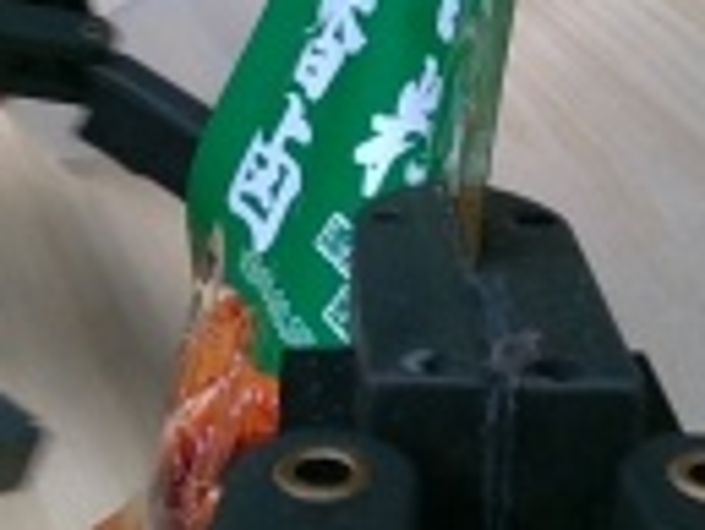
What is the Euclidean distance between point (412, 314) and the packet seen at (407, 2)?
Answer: 6.5cm.
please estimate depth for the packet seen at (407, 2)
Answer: 14.2cm.
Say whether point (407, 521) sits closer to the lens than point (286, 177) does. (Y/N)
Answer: Y.
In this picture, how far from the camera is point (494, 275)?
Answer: 9.4cm.
